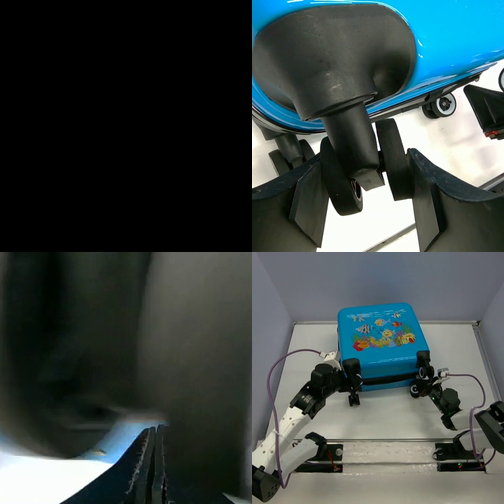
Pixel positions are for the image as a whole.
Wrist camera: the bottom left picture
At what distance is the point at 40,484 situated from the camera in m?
0.310

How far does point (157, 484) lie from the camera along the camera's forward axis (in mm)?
93

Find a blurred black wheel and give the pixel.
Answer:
(221,371)

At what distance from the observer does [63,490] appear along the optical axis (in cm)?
29.6

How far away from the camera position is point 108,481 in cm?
9.6

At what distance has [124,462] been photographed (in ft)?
0.360

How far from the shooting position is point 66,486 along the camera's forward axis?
29.6 centimetres
